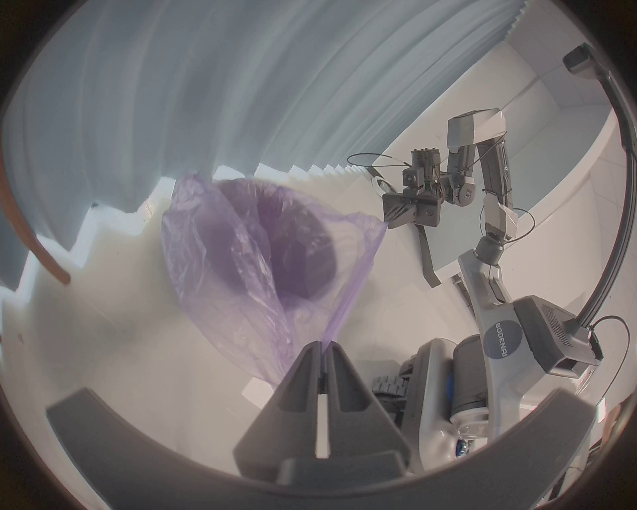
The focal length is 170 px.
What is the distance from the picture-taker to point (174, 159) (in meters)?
0.33

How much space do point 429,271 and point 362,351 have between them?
1.02m

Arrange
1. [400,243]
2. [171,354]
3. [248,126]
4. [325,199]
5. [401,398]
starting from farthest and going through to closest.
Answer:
1. [400,243]
2. [325,199]
3. [248,126]
4. [401,398]
5. [171,354]

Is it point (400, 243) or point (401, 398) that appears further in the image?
point (400, 243)

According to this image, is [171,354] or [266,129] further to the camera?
[266,129]

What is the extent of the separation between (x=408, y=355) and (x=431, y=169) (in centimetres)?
76.0

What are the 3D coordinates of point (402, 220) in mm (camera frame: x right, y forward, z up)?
(148, 283, 61)

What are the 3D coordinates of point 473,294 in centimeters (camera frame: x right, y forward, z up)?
(38.1, 32.6, -9.6)

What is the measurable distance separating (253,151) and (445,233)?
1.74m

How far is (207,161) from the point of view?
1.170ft

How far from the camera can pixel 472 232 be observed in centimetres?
110.2

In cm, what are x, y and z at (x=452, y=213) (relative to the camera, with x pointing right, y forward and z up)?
(149.6, 160.3, 46.6)

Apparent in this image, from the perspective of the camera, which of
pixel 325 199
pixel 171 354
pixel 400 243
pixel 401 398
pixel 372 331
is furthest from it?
pixel 400 243

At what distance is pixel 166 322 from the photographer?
0.26m

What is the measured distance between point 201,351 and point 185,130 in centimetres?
48.7

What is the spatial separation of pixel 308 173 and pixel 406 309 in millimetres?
964

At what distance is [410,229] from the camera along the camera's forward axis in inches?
68.52

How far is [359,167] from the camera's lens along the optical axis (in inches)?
72.68

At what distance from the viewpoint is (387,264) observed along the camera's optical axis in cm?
97.7

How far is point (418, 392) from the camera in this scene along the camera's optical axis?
279 millimetres

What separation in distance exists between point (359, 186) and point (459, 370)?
4.724 feet

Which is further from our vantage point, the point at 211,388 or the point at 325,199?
the point at 325,199

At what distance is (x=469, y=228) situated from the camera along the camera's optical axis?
1.16 metres
